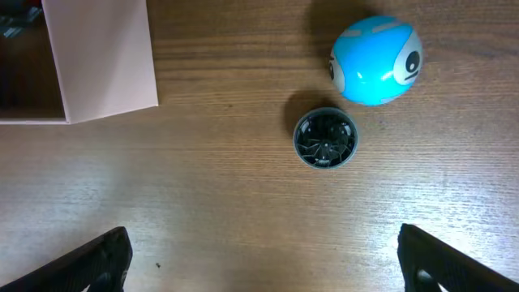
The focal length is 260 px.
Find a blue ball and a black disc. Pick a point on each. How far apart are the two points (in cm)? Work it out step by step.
Blue ball: at (377, 53), depth ≈ 16.3 cm
Black disc: at (325, 135), depth ≈ 21.2 cm
Gap in the image plane ≈ 5.3 cm
Depth gap = 21.2 - 16.3 = 4.9 cm
Distance = sqrt(gap in the image plane^2 + depth gap^2) = sqrt(5.3^2 + 4.9^2) = 7.2 cm
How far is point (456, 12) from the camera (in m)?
0.198
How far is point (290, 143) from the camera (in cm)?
24.7
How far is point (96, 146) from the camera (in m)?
0.286
